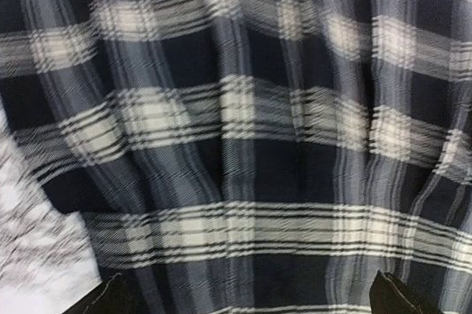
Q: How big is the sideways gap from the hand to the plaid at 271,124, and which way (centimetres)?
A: 1.5 cm to the right
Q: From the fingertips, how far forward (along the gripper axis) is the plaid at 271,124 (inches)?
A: 4.9 in
